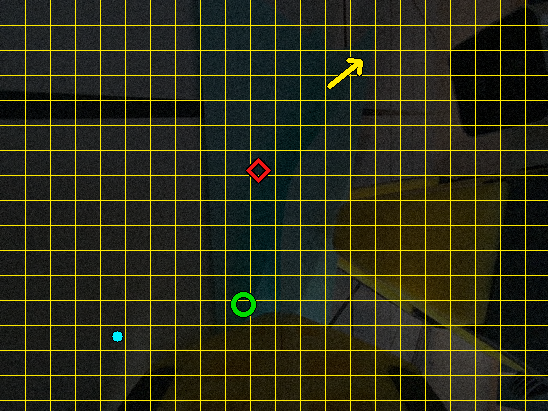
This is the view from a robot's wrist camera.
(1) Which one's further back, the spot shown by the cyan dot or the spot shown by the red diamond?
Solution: the spot shown by the red diamond
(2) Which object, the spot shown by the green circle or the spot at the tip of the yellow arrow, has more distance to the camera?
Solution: the spot at the tip of the yellow arrow
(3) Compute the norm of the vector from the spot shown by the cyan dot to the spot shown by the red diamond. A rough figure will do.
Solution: 57mm
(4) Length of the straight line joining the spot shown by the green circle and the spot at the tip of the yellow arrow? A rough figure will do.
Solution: 141mm
